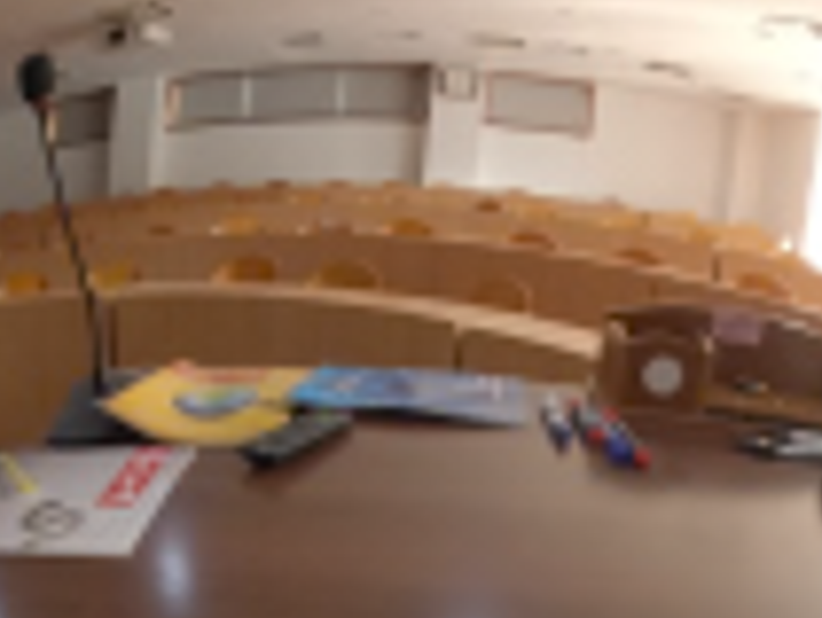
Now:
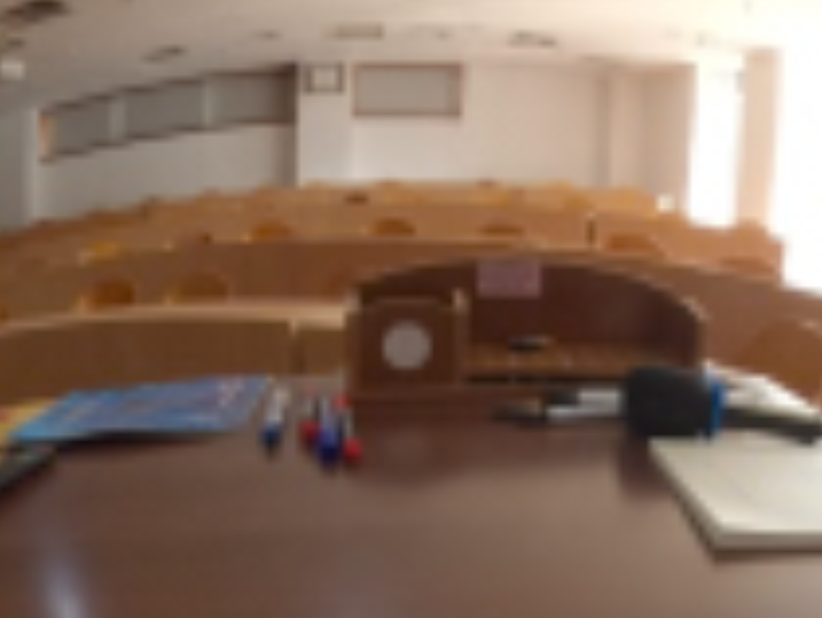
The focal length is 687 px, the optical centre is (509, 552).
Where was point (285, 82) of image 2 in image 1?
[419, 80]
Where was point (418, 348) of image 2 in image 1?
[672, 379]
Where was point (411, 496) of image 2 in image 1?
[700, 502]
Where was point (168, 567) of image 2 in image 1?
[531, 532]
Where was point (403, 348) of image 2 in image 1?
[659, 377]
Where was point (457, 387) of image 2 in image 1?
[698, 415]
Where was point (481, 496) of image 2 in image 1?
[751, 509]
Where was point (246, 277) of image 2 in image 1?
[389, 272]
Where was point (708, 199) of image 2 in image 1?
out of view
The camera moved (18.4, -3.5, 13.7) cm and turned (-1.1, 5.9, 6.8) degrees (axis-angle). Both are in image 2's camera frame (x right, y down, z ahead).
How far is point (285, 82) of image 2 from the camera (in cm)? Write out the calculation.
In image 1: (419, 80)
Lens distortion: too large to triangulate
Depth by eye ≈ 570.7 cm
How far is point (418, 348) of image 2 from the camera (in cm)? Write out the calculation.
In image 1: (672, 379)
Lens distortion: too large to triangulate
Depth by eye ≈ 68.9 cm
